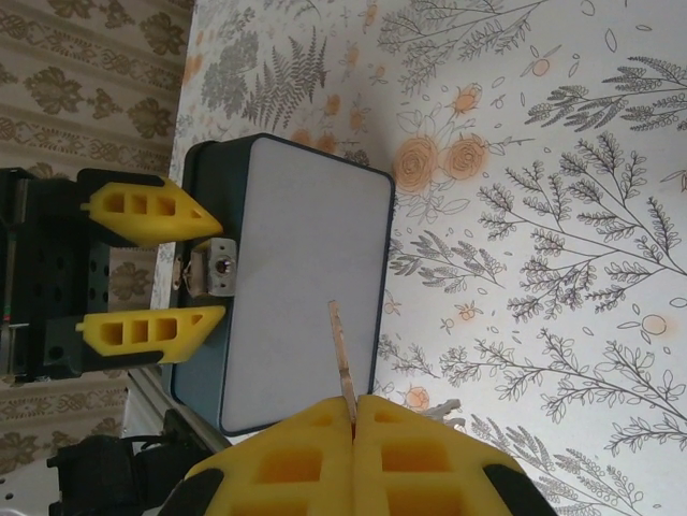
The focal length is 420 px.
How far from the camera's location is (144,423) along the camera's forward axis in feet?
2.179

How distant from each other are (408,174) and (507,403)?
16.3cm

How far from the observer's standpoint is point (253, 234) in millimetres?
229

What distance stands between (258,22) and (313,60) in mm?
146

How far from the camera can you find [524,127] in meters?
0.240

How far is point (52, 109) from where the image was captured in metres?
0.622

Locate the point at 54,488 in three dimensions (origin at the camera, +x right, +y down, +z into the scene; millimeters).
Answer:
(-281, 222, 399)

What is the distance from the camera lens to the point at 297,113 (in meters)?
0.413

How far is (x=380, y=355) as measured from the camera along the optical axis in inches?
12.13

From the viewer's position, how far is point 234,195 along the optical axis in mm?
229

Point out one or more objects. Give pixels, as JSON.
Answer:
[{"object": "key", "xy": [341, 355]}]

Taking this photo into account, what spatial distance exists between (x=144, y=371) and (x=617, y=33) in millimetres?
725

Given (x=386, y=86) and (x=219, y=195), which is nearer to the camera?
(x=219, y=195)

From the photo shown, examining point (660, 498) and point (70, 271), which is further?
point (70, 271)

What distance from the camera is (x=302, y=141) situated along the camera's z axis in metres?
0.403

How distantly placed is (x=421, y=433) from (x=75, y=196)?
0.658 feet

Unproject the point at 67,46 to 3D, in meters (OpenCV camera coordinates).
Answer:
(-0.420, -0.316, 0.622)

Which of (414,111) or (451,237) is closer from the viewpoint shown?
(451,237)
